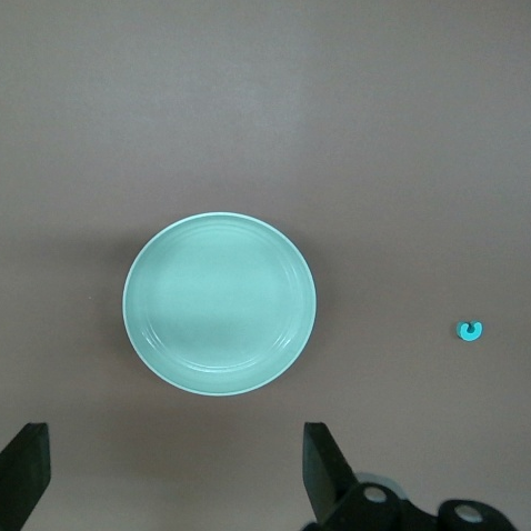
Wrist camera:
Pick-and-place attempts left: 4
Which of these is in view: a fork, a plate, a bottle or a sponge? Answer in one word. Plate
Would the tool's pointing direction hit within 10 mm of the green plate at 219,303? No
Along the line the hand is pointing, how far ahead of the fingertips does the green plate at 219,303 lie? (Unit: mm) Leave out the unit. 300
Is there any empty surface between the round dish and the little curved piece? Yes, there is bare surface between them.
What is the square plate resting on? The plate is round, not square, and it rests on a plain grey-brown surface.
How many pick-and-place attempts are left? 4 attempts
